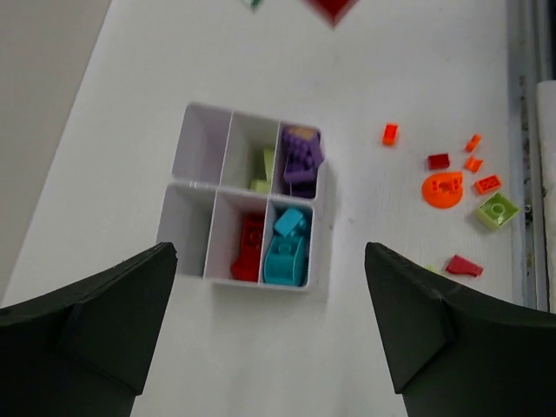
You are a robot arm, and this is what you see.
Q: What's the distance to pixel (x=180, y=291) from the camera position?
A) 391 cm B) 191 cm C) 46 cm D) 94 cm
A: C)
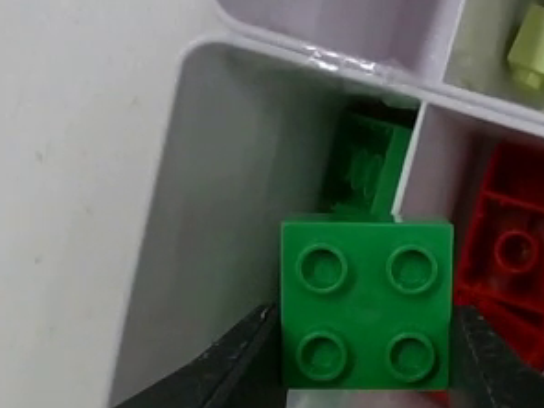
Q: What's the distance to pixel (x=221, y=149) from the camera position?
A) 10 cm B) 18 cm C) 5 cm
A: B)
